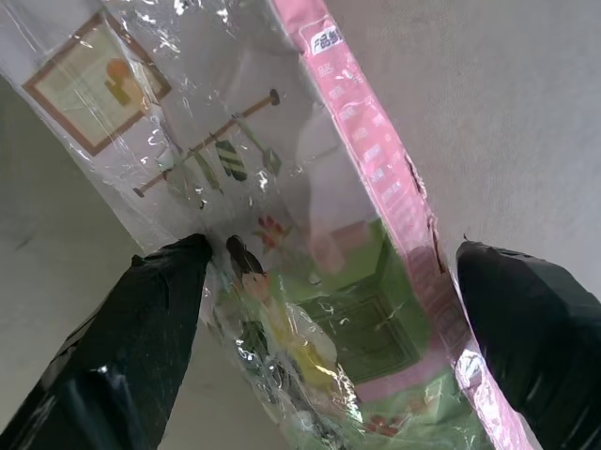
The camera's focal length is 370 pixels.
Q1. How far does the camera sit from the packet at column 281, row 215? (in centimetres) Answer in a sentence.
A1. The depth is 8.1 cm.

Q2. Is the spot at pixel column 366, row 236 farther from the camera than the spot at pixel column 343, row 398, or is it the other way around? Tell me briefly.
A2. The spot at pixel column 343, row 398.

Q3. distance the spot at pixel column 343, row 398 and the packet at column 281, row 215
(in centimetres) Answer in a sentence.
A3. They're about 5.3 cm apart.

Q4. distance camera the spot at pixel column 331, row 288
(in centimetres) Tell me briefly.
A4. Estimated at 8.3 cm.

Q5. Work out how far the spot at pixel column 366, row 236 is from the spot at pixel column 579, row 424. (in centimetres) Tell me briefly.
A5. Estimated: 4.8 cm.

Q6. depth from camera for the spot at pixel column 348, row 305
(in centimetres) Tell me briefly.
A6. Somewhere near 8.4 cm.

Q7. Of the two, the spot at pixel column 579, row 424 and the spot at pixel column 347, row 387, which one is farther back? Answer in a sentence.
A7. That would be the spot at pixel column 347, row 387.

